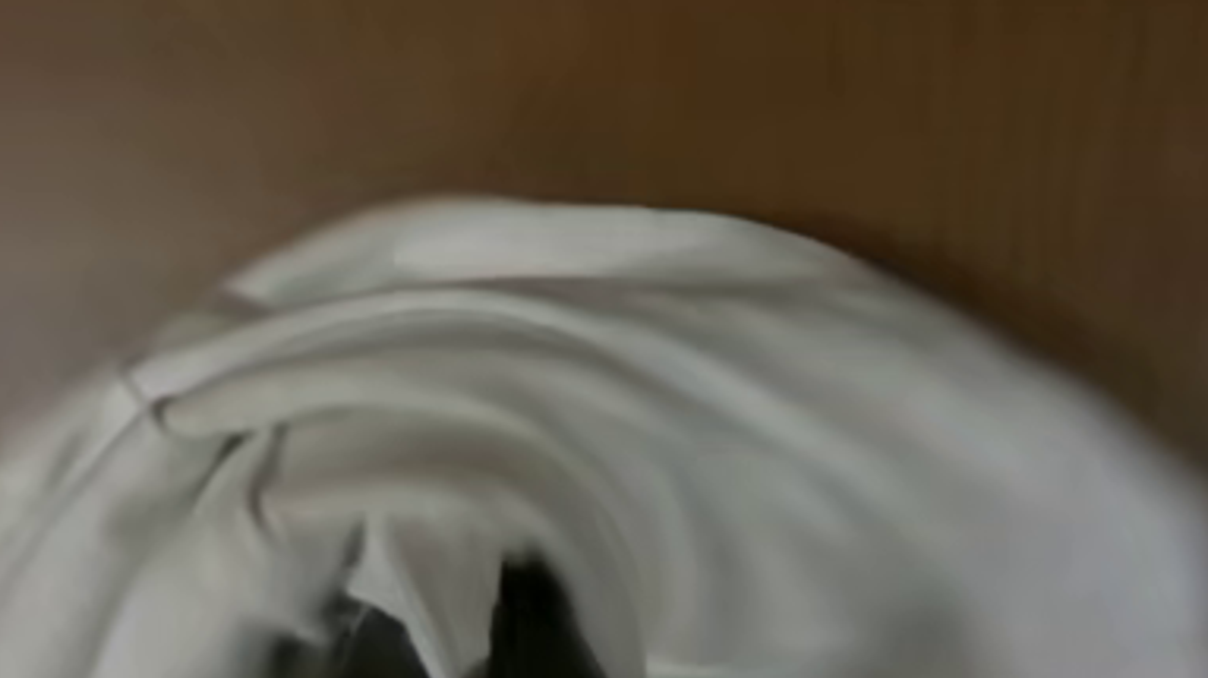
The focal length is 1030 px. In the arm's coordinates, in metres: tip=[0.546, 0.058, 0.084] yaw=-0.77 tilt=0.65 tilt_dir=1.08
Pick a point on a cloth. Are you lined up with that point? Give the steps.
Cloth: pixel (850, 518)
Spot straight below the gripper: (581, 515)
Gap right in the picture ≈ 0.042 m
Gap up in the picture ≈ -0.001 m
Picture right, in the arm's axes = (cos(yaw), sin(yaw)) = (cos(-0.77), sin(-0.77)) = (0.718, -0.696)
Picture up, in the arm's axes = (-sin(yaw), cos(yaw)) = (0.696, 0.718)
Move = gap right * picture right + gap up * picture up = 0.042 * (0.718, -0.696) + (-0.001) * (0.696, 0.718) = (0.029, -0.030) m
Target = tip + move = (0.546, 0.058) + (0.029, -0.030) = (0.575, 0.028) m
Length of the move = sqrt(0.029^2 + (-0.030)^2) = 0.042 m
Lined up (within 0.02 m)? 0.042 >= 0.02, so no
